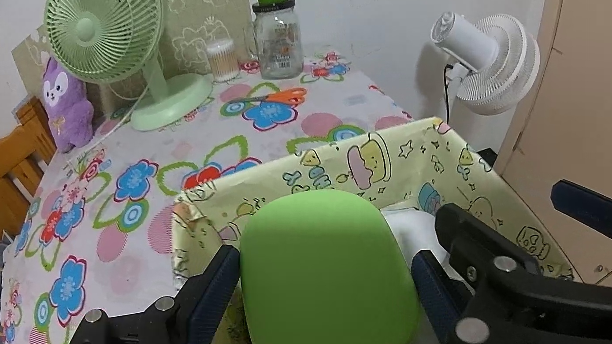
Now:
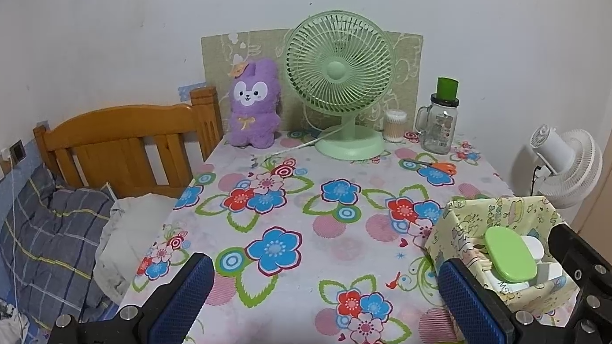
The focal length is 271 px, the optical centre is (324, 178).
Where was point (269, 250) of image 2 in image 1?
[63, 291]
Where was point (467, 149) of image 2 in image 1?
[332, 61]
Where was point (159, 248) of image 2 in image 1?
[8, 308]
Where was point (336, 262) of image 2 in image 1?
[112, 299]
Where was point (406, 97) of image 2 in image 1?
[235, 19]
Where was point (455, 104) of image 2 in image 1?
[288, 5]
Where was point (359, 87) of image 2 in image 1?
[117, 39]
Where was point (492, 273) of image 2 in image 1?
hidden
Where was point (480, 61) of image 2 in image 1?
out of view
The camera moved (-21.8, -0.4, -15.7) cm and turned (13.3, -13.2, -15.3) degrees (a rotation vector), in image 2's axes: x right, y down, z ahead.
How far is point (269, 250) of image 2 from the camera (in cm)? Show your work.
Same point in image 1: (63, 291)
Lens distortion: too large to triangulate
Estimated depth: about 38.8 cm
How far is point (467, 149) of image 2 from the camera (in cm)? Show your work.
Same point in image 1: (332, 61)
Lens distortion: too large to triangulate
Estimated depth: about 67.4 cm
